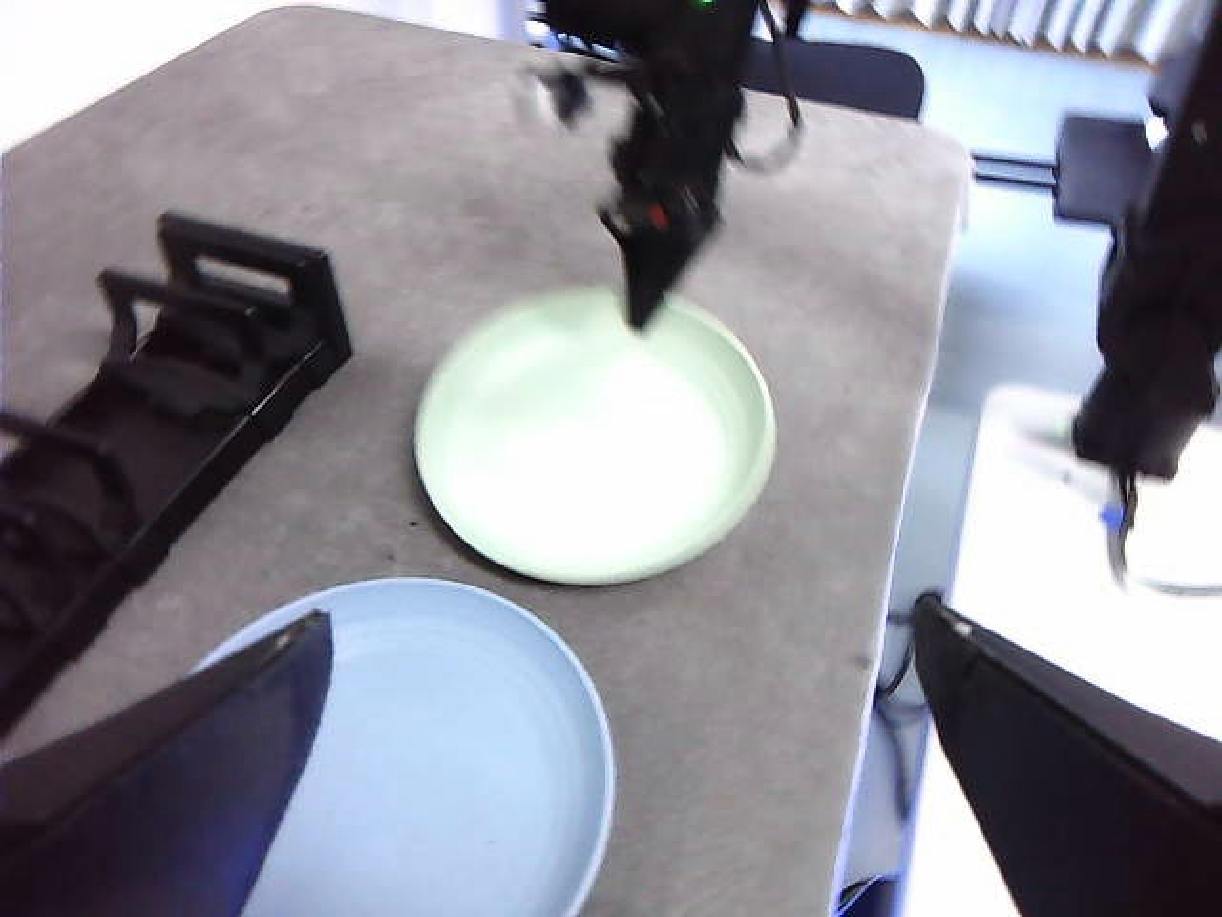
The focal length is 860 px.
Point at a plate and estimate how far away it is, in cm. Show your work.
Location: (592, 449)
Edges: (415, 436), (774, 436)
Span in the image = 774 - 415 = 359 px
Physical span ≈ 21.1 cm
Distance = focal length * physical span / span in the image = 860 * 21.1 / 359 = 50.5 cm
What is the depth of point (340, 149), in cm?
76.9
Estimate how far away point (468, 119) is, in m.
0.817
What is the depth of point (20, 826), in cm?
7.1
